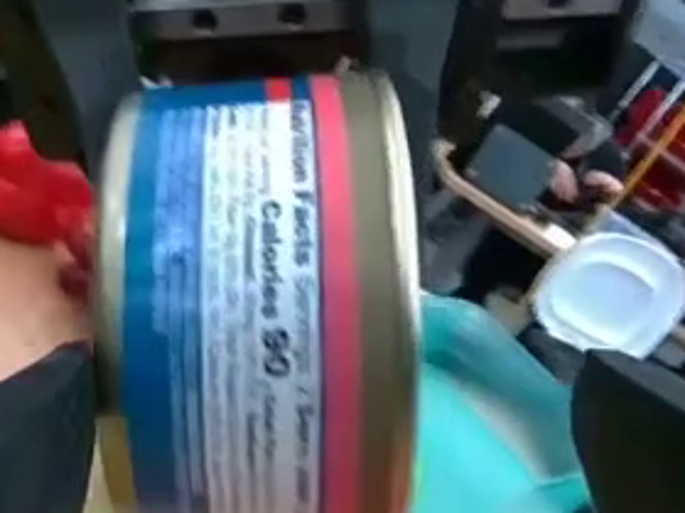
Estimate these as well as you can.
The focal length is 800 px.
Is the separation between the surface at x=534, y=492 and the camera under 710 mm? Write 1 for yes and 0 for no.
1
How do the surface at x=661, y=384 and the surface at x=556, y=403 compare, which is closer to the camera?
surface at x=661, y=384
Depth reading at the surface at x=30, y=420 in mm? No need to be exact. Leave out the unit.
79
Which object, the surface at x=661, y=506 or the surface at x=570, y=89, has more distance to the camera?
surface at x=570, y=89
How much is the distance from the surface at x=661, y=506 to the surface at x=30, y=420 in mm? No need to be exact. Leave out the unit.
68
Give me the depth of the surface at x=40, y=447. Measure in mm. No need to be exact. Leave out the unit.
82
The surface at x=570, y=89 and the surface at x=534, y=492: distance in mm? No need to be exact. Leave out the unit.
343
